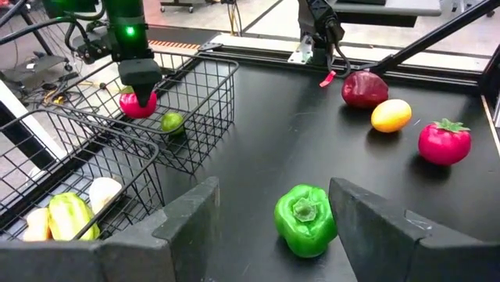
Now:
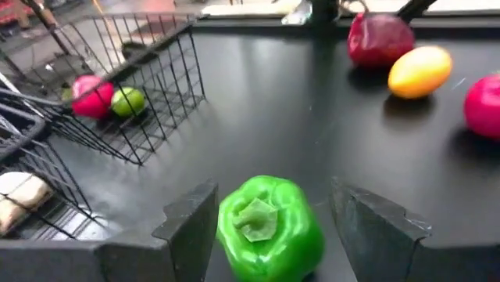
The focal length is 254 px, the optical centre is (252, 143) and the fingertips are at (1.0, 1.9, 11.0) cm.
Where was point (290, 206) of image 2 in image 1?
[322, 202]
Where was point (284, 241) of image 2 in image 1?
[322, 220]
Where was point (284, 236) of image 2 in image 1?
[321, 218]
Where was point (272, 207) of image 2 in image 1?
[312, 202]
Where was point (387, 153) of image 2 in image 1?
[370, 170]
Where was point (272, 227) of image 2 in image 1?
[313, 214]
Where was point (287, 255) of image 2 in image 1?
[325, 228]
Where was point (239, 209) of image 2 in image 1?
[292, 204]
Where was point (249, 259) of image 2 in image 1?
[301, 231]
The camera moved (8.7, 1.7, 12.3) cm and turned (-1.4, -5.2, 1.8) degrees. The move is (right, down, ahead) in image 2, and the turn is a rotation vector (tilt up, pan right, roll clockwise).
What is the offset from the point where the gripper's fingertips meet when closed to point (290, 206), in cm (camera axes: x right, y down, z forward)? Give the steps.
Same point in image 1: (322, 202)
Lens distortion: small
Corrected for the turn = (322, 202) rotated by (1.4, 5.2, -1.8) degrees = (349, 195)
Disparity in x = 349 - 290 = 59 px
Pixels from centre = 349 - 252 = 97 px
Depth = (focal length × move right - pixels from centre × move ahead) / disparity = (254 × 8.7 - 97 × 12.3) / 59 = (2209.8 - 1193.1) / 59 = 1016.7 / 59 = 17.2 cm
Right of the camera = (x - centre x) × depth / focal length = (290 - 252) × 17.2 / 254 = 2.6 cm
Down from the camera = (y - centre y) × depth / focal length = (206 - 143) × 17.2 / 254 = 4.3 cm
From the fingertips = (right, down, depth) - fingertips = (2.6, 4.3, 17.2) - (1.0, 1.9, 11.0) = (1.6, 2.4, 6.2) cm
Would closing now pinch that exact spot? no
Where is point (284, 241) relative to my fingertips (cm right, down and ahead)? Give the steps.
Same point in image 1: (322, 220)
Lens distortion: small
Corrected for the turn = (322, 220) rotated by (1.4, 5.2, -1.8) degrees = (349, 213)
Disparity in x = 349 - 284 = 65 px
Pixels from centre = 349 - 252 = 97 px
Depth = (focal length × move right - pixels from centre × move ahead) / disparity = (254 × 8.7 - 97 × 12.3) / 65 = (2209.8 - 1193.1) / 65 = 1016.7 / 65 = 15.6 cm
Right of the camera = (x - centre x) × depth / focal length = (284 - 252) × 15.6 / 254 = 2.0 cm
Down from the camera = (y - centre y) × depth / focal length = (241 - 143) × 15.6 / 254 = 6.0 cm
From the fingertips = (right, down, depth) - fingertips = (2.0, 6.0, 15.6) - (1.0, 1.9, 11.0) = (1.0, 4.1, 4.6) cm
Would closing now pinch that exact spot? no
